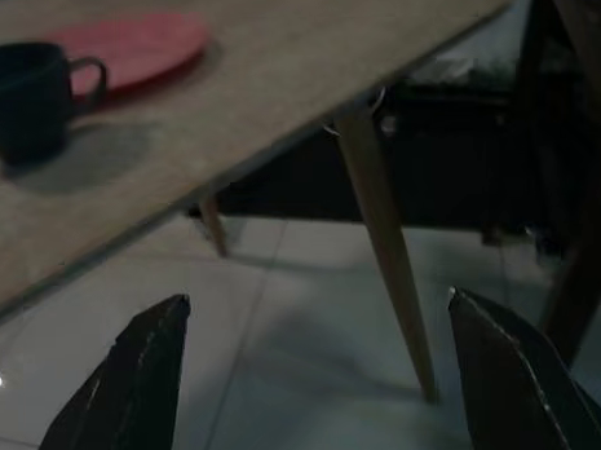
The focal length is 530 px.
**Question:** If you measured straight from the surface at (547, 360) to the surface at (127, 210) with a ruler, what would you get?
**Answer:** I'd say 0.302 meters.

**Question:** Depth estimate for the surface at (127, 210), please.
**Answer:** Looks like 0.341 meters.

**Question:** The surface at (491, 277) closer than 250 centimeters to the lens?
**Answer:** Yes

